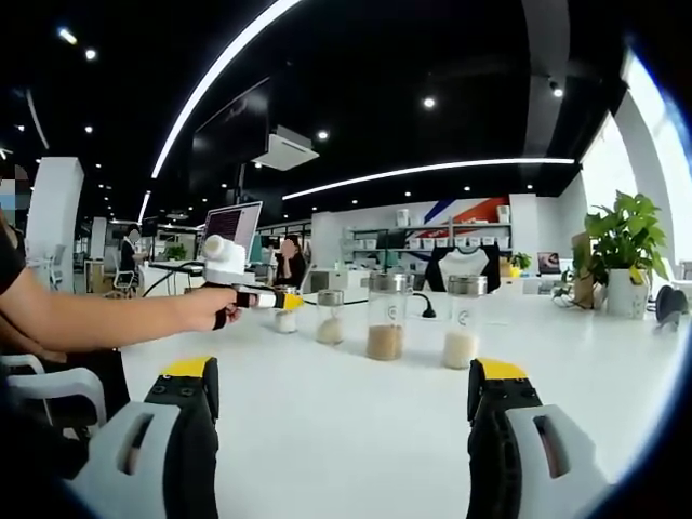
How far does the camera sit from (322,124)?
298.2 cm

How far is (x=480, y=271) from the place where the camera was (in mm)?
1026

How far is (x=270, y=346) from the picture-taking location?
33.2 cm

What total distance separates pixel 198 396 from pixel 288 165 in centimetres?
388.5

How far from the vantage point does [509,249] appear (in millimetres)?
3798

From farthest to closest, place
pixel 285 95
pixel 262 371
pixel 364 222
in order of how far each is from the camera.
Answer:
pixel 364 222 > pixel 285 95 > pixel 262 371

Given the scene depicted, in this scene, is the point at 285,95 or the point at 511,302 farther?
the point at 285,95

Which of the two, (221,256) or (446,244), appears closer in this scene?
(221,256)

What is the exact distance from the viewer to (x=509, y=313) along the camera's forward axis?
0.519 m

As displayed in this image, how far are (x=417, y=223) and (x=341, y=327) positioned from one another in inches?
208.36

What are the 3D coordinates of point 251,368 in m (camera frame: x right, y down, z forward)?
(-0.117, 0.137, 0.247)

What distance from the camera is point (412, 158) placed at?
3802 millimetres

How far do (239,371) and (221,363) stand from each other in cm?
3.4

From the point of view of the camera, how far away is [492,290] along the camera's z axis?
935mm

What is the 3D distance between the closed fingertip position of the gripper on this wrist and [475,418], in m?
0.076

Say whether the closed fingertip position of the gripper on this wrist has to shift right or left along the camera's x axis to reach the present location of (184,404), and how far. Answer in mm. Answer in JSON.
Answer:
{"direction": "left", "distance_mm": 68}

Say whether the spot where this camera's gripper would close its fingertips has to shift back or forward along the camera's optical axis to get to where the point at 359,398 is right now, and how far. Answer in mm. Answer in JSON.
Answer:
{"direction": "forward", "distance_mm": 70}

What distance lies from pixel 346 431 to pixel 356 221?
5818mm

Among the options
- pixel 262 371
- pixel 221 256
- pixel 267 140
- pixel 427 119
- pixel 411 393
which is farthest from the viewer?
pixel 427 119

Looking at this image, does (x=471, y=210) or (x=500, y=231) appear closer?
(x=500, y=231)

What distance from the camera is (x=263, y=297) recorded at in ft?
1.124

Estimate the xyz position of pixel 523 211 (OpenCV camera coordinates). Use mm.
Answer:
(3842, -1022, 3691)

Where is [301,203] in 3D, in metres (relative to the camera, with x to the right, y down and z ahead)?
(-1.113, -1.435, 5.736)

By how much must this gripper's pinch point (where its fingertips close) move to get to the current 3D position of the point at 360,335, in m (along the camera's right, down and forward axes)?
(0.020, 0.089, 0.287)

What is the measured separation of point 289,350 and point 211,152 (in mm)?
919

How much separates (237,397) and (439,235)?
526.0 centimetres

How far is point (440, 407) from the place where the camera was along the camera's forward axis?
0.555 feet
